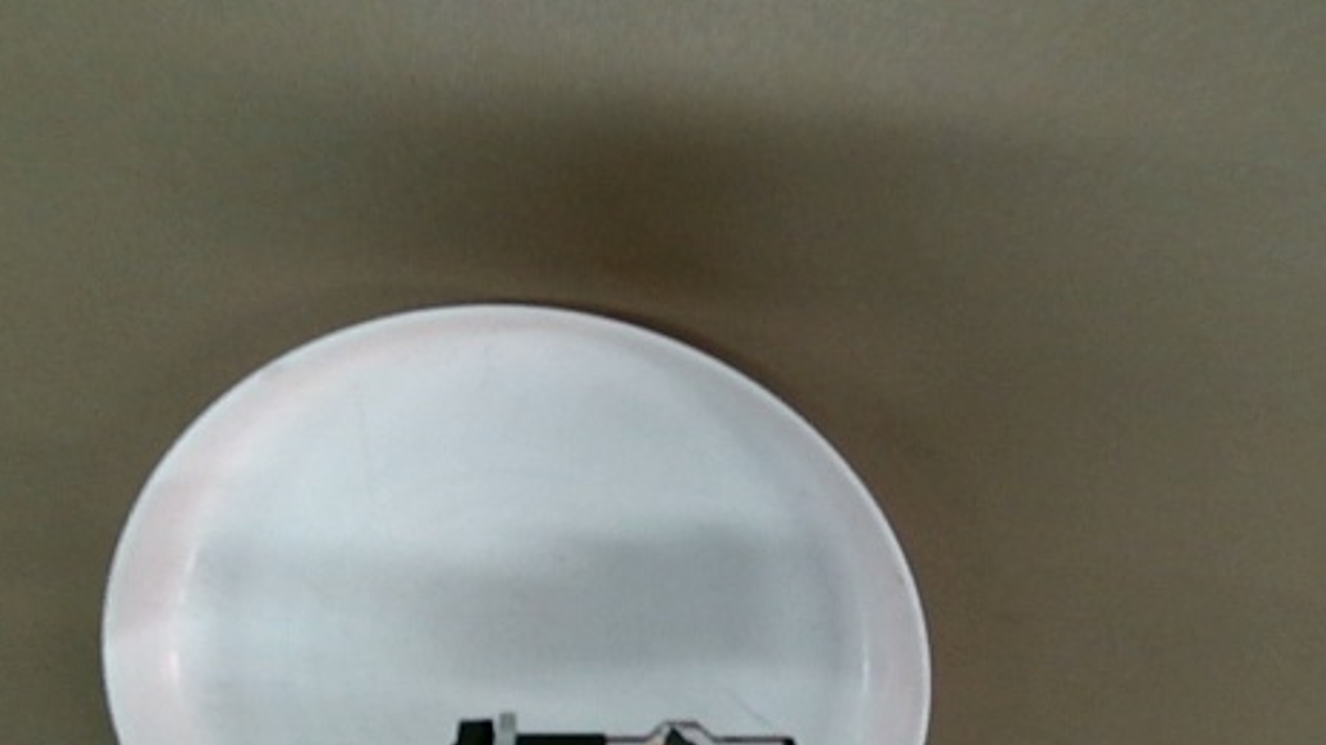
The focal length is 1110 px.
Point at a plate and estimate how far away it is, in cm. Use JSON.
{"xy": [453, 514], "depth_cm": 25.1}
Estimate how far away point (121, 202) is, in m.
0.228
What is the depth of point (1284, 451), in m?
0.239
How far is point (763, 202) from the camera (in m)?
0.224
